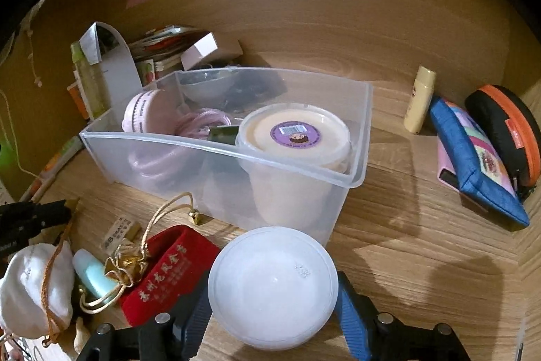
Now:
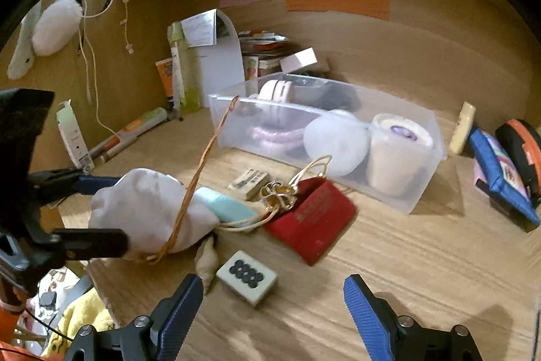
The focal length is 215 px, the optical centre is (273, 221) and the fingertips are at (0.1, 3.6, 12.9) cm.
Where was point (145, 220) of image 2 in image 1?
[26, 313]
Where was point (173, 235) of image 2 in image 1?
[49, 322]
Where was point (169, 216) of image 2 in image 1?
[39, 307]
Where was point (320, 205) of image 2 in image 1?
[170, 273]
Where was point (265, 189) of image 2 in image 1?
[111, 261]
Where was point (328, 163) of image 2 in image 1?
[193, 201]
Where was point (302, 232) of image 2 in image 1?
[146, 315]
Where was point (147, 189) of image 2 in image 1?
[22, 280]
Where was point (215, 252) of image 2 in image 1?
[85, 330]
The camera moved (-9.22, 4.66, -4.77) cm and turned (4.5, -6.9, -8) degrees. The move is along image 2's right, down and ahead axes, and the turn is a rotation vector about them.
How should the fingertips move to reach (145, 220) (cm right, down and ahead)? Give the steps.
In image 1: (26, 313)
Lens distortion: too large to triangulate
Depth by eye ≈ 12.2 cm
Right of the camera ≈ -8.3 cm
Down from the camera ≈ -0.1 cm
Offset = (right, down, depth) − fingertips = (-8.3, -0.1, 12.2) − (0.1, 3.6, 12.9) = (-8.4, -3.7, -0.7) cm
Between the fingers? no
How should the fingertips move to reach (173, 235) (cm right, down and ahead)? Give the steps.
In image 1: (49, 322)
Lens distortion: too large to triangulate
Depth by eye ≈ 13.2 cm
Right of the camera ≈ -6.7 cm
Down from the camera ≈ 0.9 cm
Offset = (right, down, depth) − fingertips = (-6.7, 0.9, 13.2) − (0.1, 3.6, 12.9) = (-6.8, -2.7, 0.3) cm
Between the fingers? no
